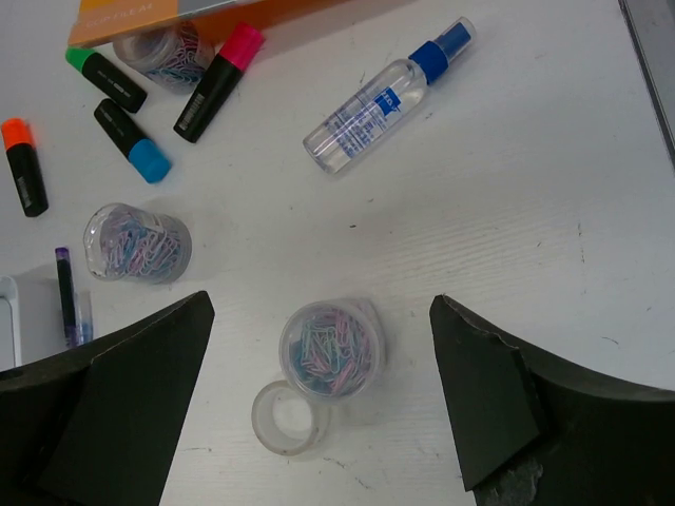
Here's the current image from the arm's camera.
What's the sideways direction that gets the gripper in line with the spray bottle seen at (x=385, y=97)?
right
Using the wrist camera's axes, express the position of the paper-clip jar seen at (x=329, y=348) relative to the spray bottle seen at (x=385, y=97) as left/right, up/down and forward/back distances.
left by 0.036 meters, then down by 0.155 meters, then back by 0.034 meters
